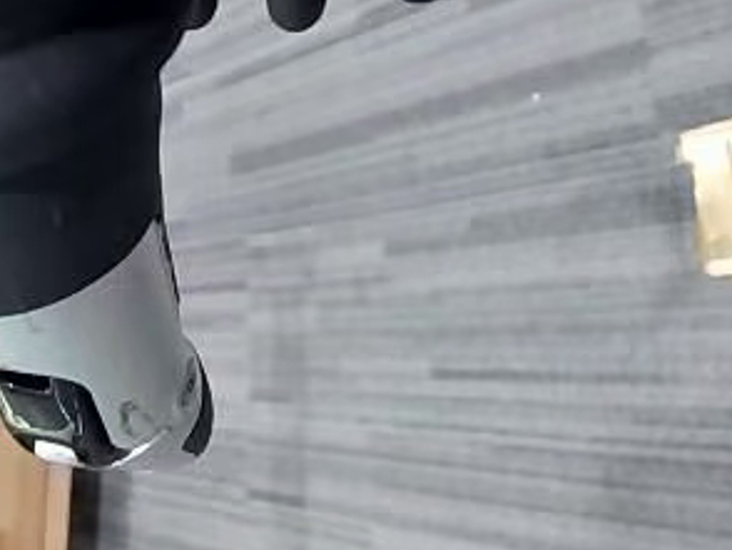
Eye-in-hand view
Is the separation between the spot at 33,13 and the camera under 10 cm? yes
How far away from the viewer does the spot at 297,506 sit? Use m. 0.811 m
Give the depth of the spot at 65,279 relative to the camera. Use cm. 9.5 cm
